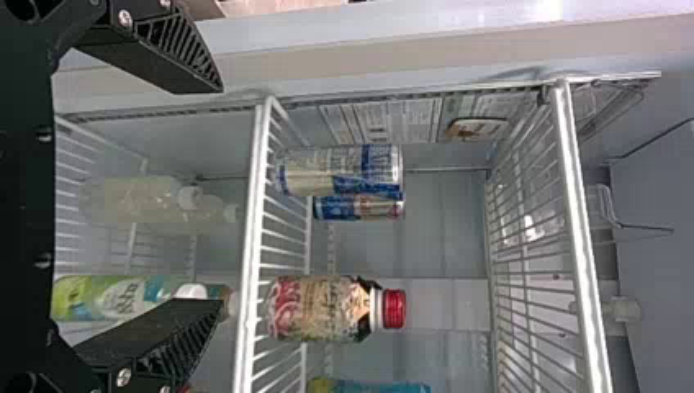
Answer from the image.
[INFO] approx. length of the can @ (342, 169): 0.130 metres
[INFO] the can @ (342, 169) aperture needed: 0.048 metres
